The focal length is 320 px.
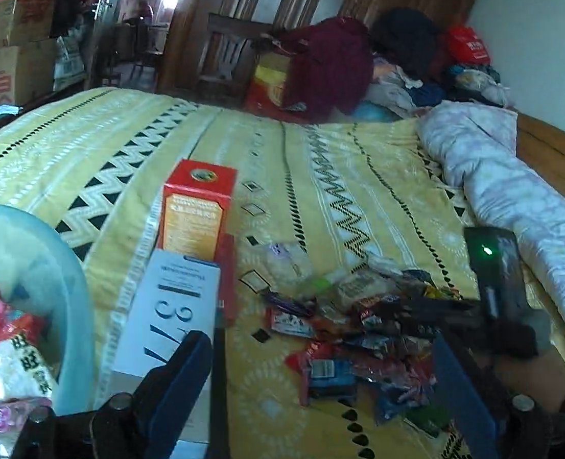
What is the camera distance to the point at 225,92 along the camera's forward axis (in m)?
1.832

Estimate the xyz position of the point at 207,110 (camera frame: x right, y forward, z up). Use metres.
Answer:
(-0.291, 1.107, 0.454)

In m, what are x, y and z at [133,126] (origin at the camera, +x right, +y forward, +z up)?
(-0.425, 0.785, 0.295)

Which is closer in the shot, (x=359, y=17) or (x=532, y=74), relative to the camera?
(x=532, y=74)

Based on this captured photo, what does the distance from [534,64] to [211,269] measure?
1813mm

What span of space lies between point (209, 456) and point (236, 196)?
504mm

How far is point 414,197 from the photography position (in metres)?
0.898

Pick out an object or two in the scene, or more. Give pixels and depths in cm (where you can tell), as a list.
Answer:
- basin (16, 259)
- bed (348, 177): 90.9 cm

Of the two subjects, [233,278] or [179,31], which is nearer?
[233,278]

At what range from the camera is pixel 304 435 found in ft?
0.875

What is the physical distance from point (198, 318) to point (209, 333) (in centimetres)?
1.5

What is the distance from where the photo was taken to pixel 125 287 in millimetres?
363

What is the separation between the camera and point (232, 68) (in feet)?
5.803

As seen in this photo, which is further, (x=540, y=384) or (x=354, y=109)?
(x=354, y=109)

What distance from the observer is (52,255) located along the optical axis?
8.38 inches

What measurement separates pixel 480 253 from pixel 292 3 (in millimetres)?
2034

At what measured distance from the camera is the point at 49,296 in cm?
27.4

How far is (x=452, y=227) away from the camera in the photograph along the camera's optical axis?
75.9cm
